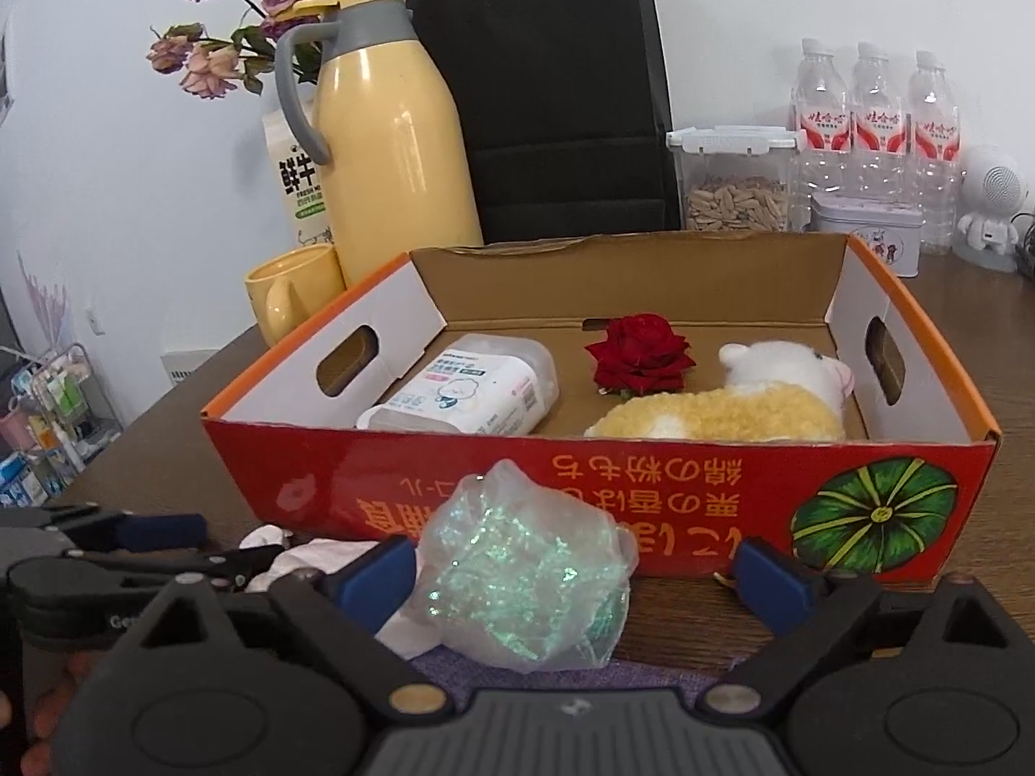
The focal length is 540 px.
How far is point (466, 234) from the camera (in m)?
0.458
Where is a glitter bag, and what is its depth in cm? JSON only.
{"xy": [523, 583], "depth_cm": 13.7}
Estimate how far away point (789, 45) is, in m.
0.437
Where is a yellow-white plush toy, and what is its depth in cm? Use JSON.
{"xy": [783, 391], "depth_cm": 18.7}
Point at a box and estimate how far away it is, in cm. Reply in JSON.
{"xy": [915, 459], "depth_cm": 13.9}
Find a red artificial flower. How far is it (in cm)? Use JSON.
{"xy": [639, 358], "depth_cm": 29.2}
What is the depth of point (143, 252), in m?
0.856
